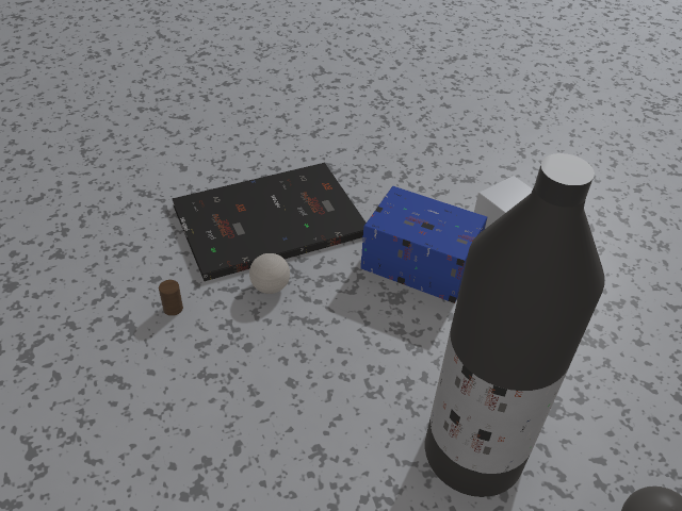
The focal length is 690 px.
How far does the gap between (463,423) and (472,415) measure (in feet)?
0.054

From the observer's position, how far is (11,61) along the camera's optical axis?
3.476 feet

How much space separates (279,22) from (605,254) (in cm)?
68.9

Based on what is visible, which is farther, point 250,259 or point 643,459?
point 250,259

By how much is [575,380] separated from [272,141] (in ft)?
1.640

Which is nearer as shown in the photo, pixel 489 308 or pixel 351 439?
pixel 489 308

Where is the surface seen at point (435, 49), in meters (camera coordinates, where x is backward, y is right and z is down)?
(-1.134, 0.155, -0.339)

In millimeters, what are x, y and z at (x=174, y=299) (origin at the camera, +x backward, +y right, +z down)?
(-693, -168, 44)

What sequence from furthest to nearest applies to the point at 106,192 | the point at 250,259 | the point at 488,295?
the point at 106,192, the point at 250,259, the point at 488,295

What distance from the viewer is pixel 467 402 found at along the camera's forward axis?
503 mm

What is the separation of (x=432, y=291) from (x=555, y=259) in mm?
334

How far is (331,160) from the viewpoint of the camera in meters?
0.908

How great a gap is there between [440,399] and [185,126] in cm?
58.2

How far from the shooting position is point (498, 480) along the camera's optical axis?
56.2 cm

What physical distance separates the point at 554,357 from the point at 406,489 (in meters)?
0.205

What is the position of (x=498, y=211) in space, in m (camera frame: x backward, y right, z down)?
(-0.765, 0.174, -0.049)

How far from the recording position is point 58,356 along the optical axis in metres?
0.668

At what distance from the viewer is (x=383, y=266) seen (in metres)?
0.748

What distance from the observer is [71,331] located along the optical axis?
0.690 meters

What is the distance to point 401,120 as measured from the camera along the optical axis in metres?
0.981

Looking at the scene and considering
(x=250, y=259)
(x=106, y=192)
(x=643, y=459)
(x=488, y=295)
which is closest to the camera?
(x=488, y=295)

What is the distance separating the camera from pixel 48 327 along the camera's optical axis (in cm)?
69.3
